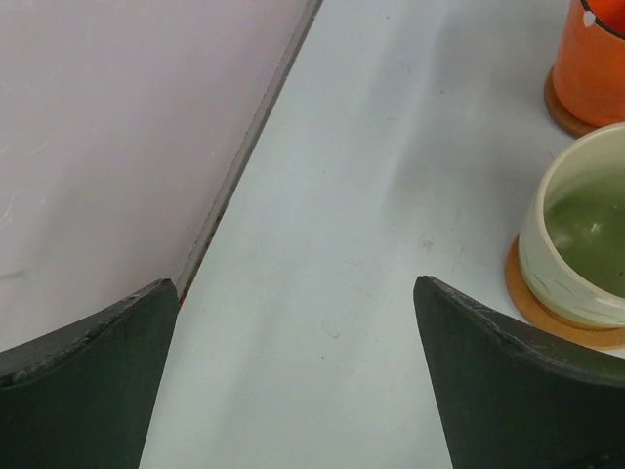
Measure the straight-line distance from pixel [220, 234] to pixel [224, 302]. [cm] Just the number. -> 5.8
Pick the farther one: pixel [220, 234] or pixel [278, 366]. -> pixel [220, 234]
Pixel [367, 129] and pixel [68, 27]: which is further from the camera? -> pixel [367, 129]
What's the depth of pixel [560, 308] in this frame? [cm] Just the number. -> 23.2
